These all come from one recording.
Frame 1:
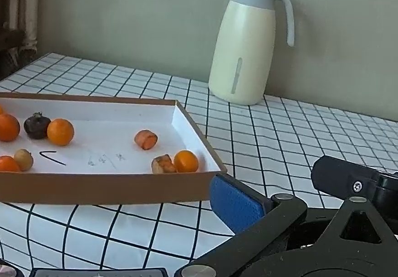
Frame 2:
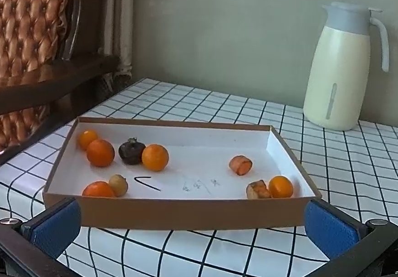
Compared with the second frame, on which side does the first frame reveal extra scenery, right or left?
Right.

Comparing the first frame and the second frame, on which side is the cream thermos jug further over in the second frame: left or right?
Right.

